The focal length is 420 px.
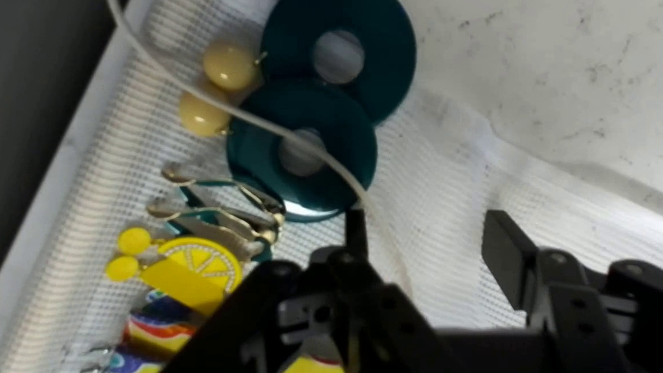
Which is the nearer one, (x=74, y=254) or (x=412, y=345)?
(x=412, y=345)

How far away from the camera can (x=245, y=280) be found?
11.4cm

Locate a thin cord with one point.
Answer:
(246,115)

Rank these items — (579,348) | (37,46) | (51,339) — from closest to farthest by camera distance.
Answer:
1. (579,348)
2. (37,46)
3. (51,339)

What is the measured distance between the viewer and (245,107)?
0.502 ft

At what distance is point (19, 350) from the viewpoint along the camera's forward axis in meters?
0.174

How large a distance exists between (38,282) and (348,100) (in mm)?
140

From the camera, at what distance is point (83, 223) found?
16.3 centimetres

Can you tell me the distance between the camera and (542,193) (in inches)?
6.56

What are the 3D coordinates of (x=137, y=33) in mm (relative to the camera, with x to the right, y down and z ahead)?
(-70, -55, 155)

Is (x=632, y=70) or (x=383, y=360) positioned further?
(x=632, y=70)

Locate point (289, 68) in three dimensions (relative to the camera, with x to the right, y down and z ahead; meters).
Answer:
(-0.015, -0.044, 0.156)

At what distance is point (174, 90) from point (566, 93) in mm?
149

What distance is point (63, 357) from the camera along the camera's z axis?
0.177 m

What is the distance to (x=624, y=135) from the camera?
0.162 meters

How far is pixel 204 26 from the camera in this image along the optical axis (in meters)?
0.156

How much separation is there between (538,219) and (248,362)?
13.1 centimetres

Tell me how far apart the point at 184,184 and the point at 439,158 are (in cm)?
10.0
